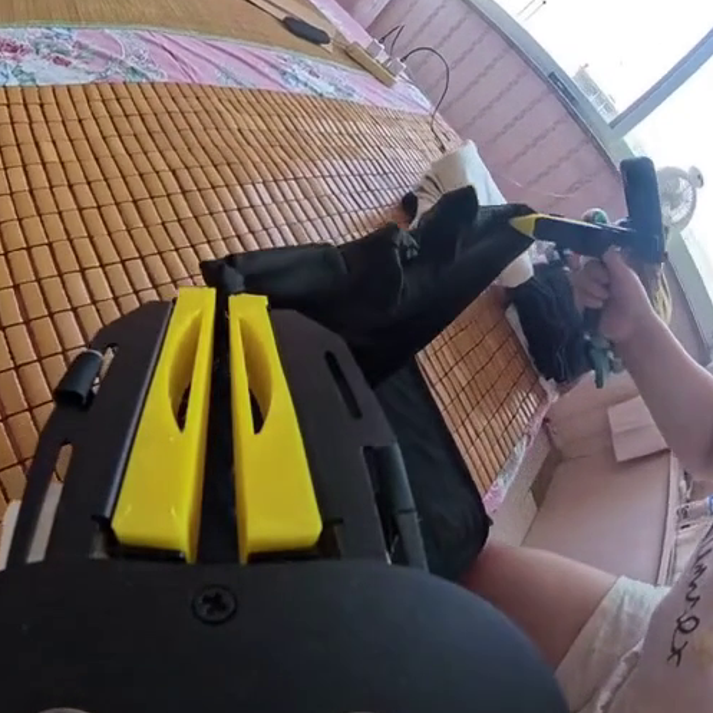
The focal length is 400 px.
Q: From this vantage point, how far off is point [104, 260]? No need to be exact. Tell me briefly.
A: I'd say 0.40 meters.
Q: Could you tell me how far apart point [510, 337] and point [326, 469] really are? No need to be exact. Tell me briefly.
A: Close to 1.04 meters.
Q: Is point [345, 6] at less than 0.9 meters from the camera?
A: Nope.
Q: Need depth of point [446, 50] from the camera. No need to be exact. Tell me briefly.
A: Close to 1.78 meters.
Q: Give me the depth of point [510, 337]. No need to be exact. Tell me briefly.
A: That's 1.03 meters.
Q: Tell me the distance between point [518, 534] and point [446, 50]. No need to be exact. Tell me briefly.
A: roughly 2.49 meters
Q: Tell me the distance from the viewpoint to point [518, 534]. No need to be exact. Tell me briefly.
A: 1.96 meters or so.
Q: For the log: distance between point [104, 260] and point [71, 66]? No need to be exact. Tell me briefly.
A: 0.42 meters or so.
